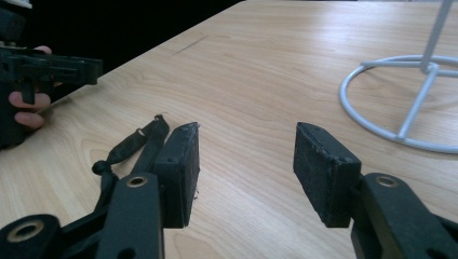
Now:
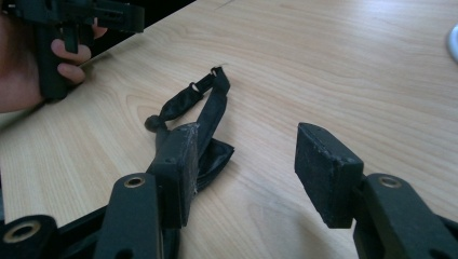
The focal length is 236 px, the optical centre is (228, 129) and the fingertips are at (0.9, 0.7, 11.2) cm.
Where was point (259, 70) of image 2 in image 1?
[199, 115]
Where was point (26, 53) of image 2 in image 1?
out of view
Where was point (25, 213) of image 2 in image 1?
out of view
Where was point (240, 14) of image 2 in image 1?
[190, 62]
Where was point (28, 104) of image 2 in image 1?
out of view
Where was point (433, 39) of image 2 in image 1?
[331, 87]
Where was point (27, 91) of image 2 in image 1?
out of view
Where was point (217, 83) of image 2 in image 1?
[157, 130]
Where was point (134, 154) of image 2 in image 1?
[83, 196]
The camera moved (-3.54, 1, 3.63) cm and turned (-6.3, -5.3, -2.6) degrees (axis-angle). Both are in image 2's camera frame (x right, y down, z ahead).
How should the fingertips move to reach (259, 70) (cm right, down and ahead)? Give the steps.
Same point in image 1: (199, 115)
Lens distortion: small
Corrected for the turn = (199, 115) rotated by (6.3, 5.3, 2.6) degrees = (222, 88)
Disparity in x = 222 - 259 = -37 px
Pixels from centre = 222 - 228 = -6 px
Depth = (focal length * move right - pixels from centre * move ahead) / disparity = (236 * (-3.54) - (-6) * 3.63) / (-37) = (-835.44 - (-21.78)) / (-37) = -813.66 / (-37) = 22.0 cm
Right of the camera = (x - centre x) * depth / focal length = (259 - 228) * 22.0 / 236 = 2.9 cm
Down from the camera = (y - centre y) * depth / focal length = (70 - 129) * 22.0 / 236 = -5.5 cm
Offset = (right, down, depth) - fingertips = (2.9, -5.5, 22.0) - (0.9, 0.7, 11.2) = (2.0, -6.2, 10.8) cm
If I closed now, would that point be between the fingertips? no
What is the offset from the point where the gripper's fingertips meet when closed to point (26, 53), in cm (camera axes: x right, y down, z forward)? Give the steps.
Same point in image 1: out of view, so can't triangulate
Estimated depth ~ 24.2 cm
Right of the camera ~ -21.0 cm
Down from the camera ~ -7.9 cm
Offset = (right, down, depth) - fingertips = (-21.0, -7.9, 24.2) - (0.9, 0.7, 11.2) = (-21.9, -8.6, 13.0) cm
If I closed now, would that point be between the fingertips? no
